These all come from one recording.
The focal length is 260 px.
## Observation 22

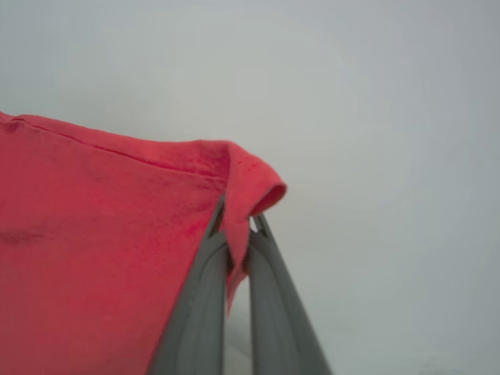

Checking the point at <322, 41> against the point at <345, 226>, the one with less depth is the point at <322, 41>.
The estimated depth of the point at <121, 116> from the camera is 46.0 centimetres.
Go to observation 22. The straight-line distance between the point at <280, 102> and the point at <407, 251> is 29.5 centimetres.
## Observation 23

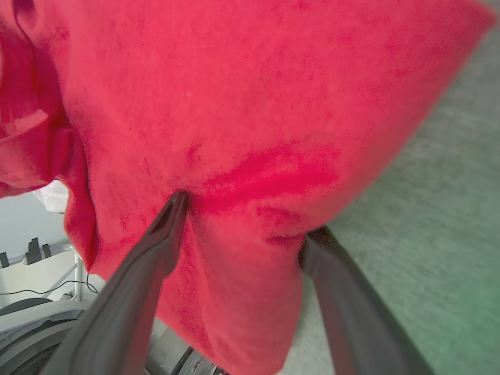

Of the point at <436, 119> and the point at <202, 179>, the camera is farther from the point at <202, 179>.
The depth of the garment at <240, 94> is 8.2 centimetres.
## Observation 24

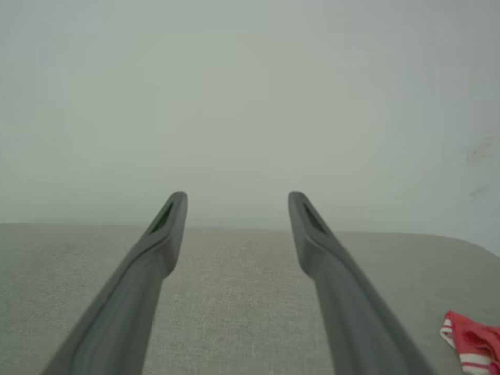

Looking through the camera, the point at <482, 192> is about 58.7 centimetres away.
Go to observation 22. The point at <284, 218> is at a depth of 43.8 centimetres.
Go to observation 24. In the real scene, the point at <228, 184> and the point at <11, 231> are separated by 48.7 centimetres, point to point.
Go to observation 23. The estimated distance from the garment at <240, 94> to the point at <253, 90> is 0.5 centimetres.
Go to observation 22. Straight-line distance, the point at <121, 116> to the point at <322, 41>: 36.1 centimetres.
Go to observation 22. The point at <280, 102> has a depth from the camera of 36.6 centimetres.
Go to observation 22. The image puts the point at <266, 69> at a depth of 35.4 centimetres.
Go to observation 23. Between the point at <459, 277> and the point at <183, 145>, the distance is 9.6 centimetres.
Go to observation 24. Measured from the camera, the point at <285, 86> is 54.0 centimetres away.
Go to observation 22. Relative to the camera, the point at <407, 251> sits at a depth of 39.7 centimetres.
